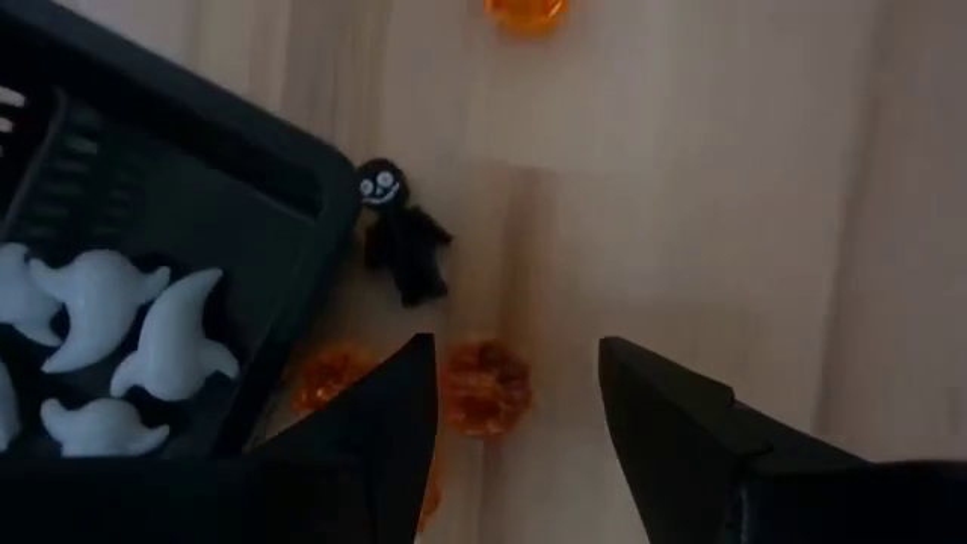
Gripper-to-tiny orange pumpkin trinket at (488,398) alignment offset, please. Measure in centimetres. Answer in JSON. Positive means right and up.

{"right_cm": -1.0, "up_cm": -1.3}

Looking at the wrist camera feed, what's the up/down separation between the white ghost at (101,287) and the gripper's pointing line? Measure in centimetres. Answer in JSON. Use signs: + is up.

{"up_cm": 1.5}

How far does the hand have to reach forward to get level with the tiny orange pumpkin trinket at (488,398)? Measure in centimetres. Answer in JSON.

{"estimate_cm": 0.5}

Given the gripper's current pointing direction, how far ahead of the fingertips is the white ghost at (101,287)? Measure in centimetres. Answer in JSON.

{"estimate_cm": 0.7}

